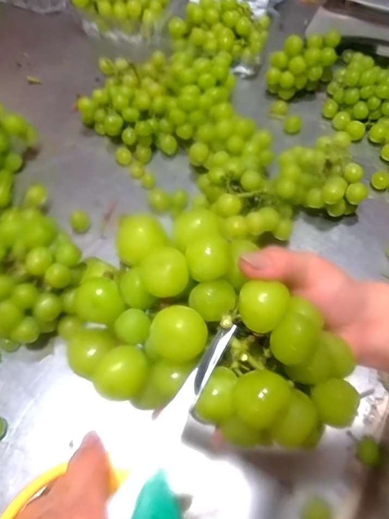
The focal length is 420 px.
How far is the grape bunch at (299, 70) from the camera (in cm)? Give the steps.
Edge pixels: (268, 61), (335, 61)
Actual span: about 10.8 cm
Span in the image = 335 - 268 = 67 px
Depth = focal length * actual span / span in the image = 420 * 10.8 / 67 = 67.7 cm
